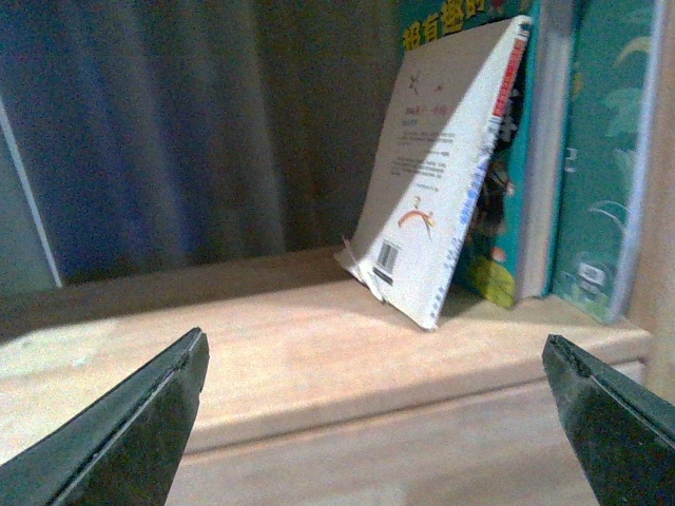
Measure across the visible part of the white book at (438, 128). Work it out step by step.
Actual size ~ 20.4 cm
Edge pixels: (383, 301), (470, 30)
Apparent size = sqrt((470 - 383)**2 + (301 - 30)**2) = 285 px
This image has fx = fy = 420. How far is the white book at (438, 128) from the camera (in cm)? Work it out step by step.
Depth = focal length * actual size / apparent size = 420 * 20.4 / 285 = 30.1 cm
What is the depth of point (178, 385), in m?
0.09
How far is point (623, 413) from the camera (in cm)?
7.7
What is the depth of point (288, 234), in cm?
61.8
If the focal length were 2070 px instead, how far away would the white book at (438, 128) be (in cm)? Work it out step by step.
Depth = focal length * actual size / apparent size = 2070 * 20.4 / 285 = 148.2 cm
